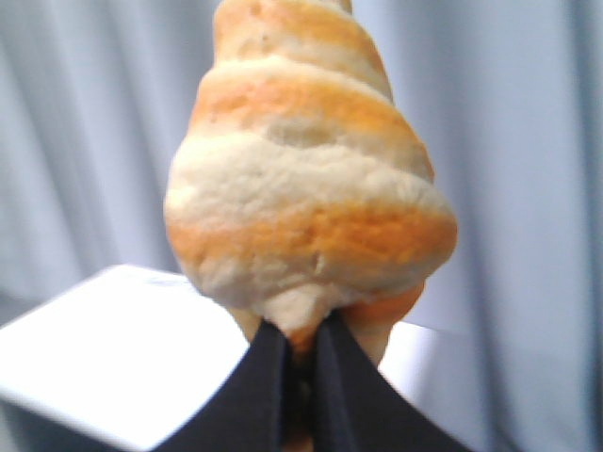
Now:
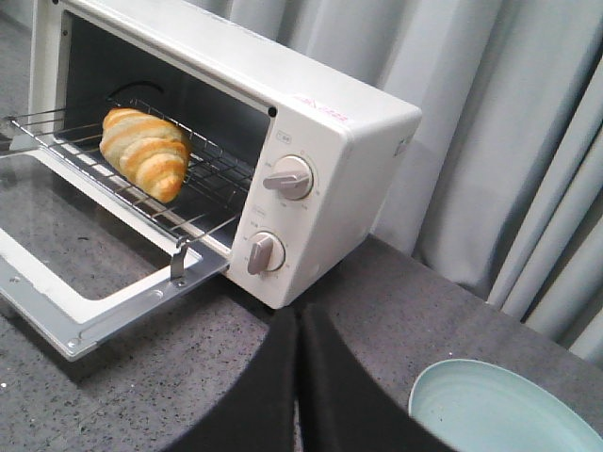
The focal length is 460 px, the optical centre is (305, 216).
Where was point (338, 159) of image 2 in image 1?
out of view
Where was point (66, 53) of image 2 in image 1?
out of view
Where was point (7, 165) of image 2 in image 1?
out of view
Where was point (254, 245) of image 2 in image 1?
out of view
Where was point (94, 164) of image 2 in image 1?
out of view
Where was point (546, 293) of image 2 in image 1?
out of view
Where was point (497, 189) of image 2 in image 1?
[561, 353]
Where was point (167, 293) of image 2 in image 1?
out of view
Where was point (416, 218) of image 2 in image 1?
[478, 409]
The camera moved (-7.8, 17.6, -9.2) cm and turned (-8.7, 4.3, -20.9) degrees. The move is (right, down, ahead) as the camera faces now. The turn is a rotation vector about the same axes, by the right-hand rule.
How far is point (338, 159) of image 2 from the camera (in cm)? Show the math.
Same point in image 1: out of view, so can't triangulate
Estimated depth ≈ 34.8 cm
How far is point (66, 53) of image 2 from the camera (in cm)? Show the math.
Same point in image 1: out of view, so can't triangulate
Estimated depth ≈ 47.6 cm
